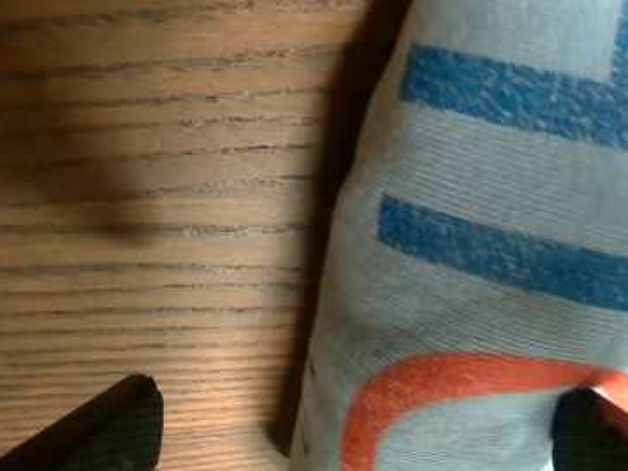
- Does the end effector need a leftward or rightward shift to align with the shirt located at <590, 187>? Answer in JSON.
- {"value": "right"}
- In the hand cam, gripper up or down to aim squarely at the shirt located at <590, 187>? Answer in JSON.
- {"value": "up"}
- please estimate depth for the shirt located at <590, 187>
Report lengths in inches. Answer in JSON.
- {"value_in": 3.3}
